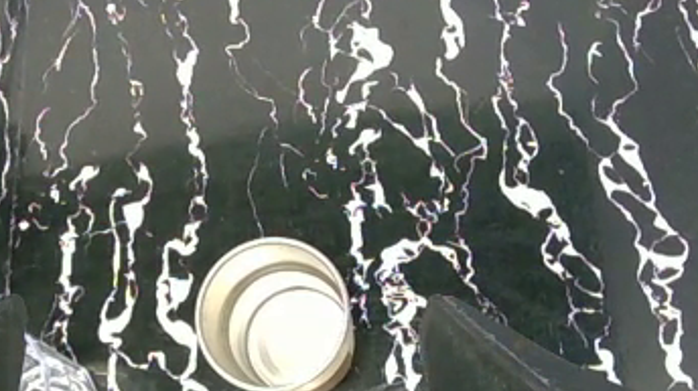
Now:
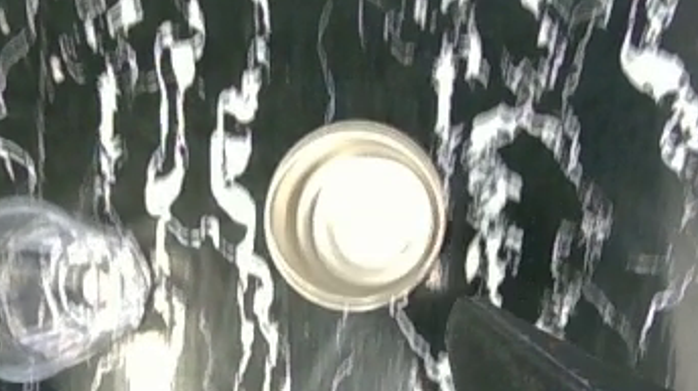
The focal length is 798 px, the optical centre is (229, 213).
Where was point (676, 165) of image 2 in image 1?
[557, 268]
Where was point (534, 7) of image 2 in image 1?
[425, 146]
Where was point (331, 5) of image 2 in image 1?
[258, 155]
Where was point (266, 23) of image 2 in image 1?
[204, 172]
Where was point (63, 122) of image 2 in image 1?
[28, 265]
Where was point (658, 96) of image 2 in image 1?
[534, 212]
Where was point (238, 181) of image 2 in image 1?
[181, 310]
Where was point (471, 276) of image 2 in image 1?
[391, 379]
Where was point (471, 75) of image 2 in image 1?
[378, 205]
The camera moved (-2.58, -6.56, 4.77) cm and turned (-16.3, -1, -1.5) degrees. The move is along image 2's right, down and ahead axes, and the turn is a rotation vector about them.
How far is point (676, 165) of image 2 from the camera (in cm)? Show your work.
Same point in image 1: (557, 268)
Lens distortion: small
With the camera's turn undone = (557, 268) rotated by (16.3, 1, 1.5) degrees = (582, 47)
Shift in y = 47 - 165 = -118 px
Pixels from centre = 47 - 213 = -166 px
Depth = (focal length * move down - pixels from centre * move ahead) / shift = (798 * (-6.56) - (-166) * 4.77) / (-118) = (-5234.88 - (-791.82)) / (-118) = -4443.06 / (-118) = 37.7 cm
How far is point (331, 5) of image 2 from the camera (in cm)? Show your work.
Same point in image 1: (258, 155)
Lens distortion: small
With the camera's turn undone = (258, 155) rotated by (16.3, 1, 1.5) degrees = (279, -84)
Shift in y = -84 - 5 = -89 px
Pixels from centre = -84 - 213 = -297 px
Depth = (focal length * move down - pixels from centre * move ahead) / shift = (798 * (-6.56) - (-297) * 4.77) / (-89) = (-5234.88 - (-1416.69)) / (-89) = -3818.19 / (-89) = 42.9 cm
